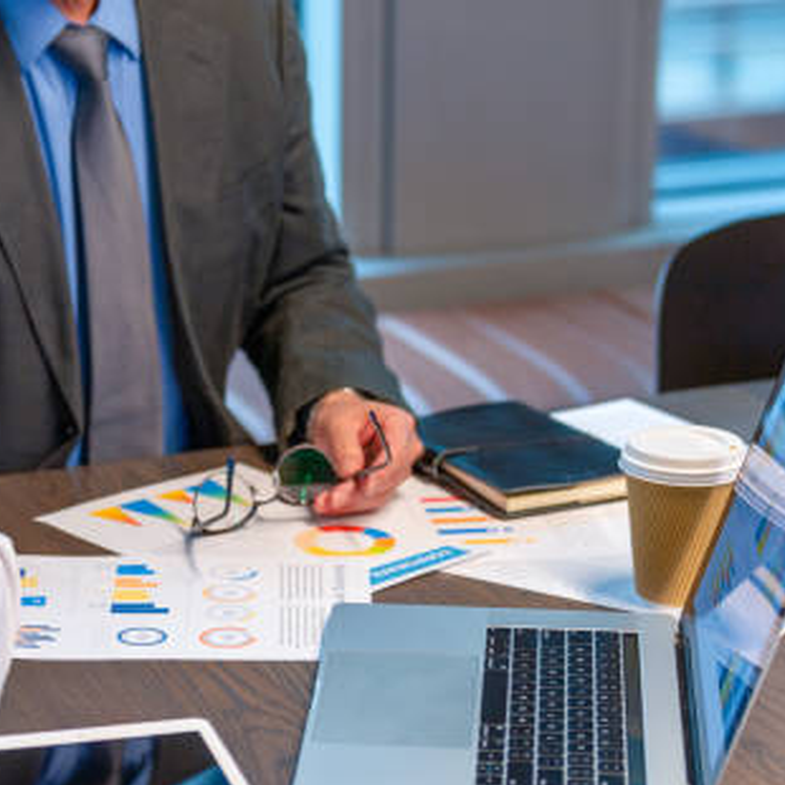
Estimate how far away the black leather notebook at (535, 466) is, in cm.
166.5
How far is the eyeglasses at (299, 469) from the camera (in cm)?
164.5
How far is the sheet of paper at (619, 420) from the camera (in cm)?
182.0
